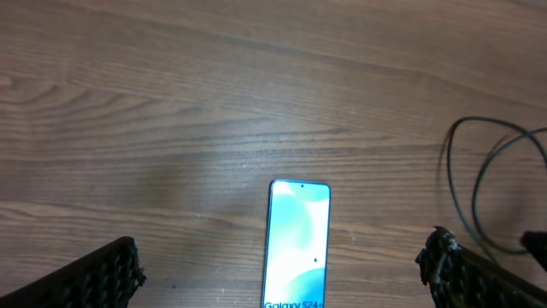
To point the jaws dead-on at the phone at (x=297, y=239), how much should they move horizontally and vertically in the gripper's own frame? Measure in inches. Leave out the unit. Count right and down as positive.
1.1, 6.4
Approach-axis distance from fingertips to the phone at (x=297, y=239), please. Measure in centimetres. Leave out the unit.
18.0
